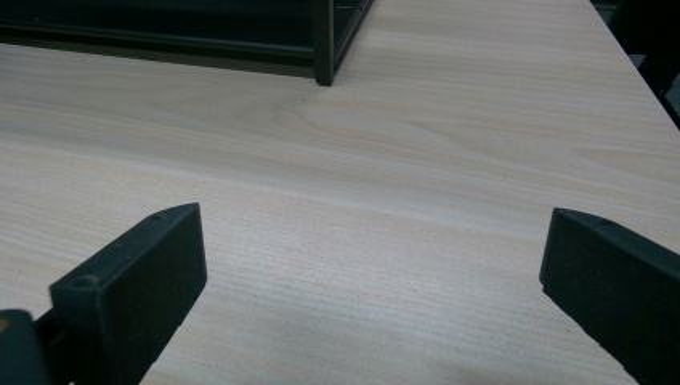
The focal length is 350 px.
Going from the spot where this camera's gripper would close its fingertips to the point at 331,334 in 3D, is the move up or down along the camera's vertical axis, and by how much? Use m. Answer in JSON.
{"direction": "down", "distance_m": 0.062}

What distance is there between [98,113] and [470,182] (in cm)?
30.3

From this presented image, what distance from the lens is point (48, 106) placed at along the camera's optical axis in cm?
29.8

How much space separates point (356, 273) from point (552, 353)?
0.10 meters

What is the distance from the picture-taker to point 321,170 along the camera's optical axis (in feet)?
0.80

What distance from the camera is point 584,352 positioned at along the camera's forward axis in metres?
0.16

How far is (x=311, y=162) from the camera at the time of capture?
0.813 feet

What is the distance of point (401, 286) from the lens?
18.4 cm

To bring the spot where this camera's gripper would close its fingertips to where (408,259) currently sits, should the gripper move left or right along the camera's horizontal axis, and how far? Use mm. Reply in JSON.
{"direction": "right", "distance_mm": 30}

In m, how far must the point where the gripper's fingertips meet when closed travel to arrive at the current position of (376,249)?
0.09

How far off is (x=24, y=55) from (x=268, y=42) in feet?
0.87

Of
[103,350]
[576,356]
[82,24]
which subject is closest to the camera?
[103,350]

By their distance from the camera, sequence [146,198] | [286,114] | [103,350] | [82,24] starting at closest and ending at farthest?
[103,350], [146,198], [286,114], [82,24]

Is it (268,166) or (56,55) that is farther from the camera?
(56,55)

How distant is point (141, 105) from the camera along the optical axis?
298 mm

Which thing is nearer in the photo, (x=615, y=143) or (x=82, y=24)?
(x=615, y=143)

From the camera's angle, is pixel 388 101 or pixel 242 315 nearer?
pixel 242 315

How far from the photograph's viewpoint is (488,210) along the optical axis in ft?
0.71

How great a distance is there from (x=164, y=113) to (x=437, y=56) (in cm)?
26.1

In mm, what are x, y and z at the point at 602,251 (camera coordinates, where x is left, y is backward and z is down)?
(-59, -78, 13)

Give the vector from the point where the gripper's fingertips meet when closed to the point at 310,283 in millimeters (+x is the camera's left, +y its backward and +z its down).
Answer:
(24, -74, 42)

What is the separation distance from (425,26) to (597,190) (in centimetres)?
26.4

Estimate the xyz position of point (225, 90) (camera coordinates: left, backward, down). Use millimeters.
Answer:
(102, -312, -91)

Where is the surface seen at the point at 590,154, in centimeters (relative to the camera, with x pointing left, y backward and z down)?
(-18.2, -25.1, -2.7)

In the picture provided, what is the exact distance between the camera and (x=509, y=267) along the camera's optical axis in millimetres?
192

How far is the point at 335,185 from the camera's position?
0.766ft

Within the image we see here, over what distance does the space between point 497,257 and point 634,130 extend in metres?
0.18
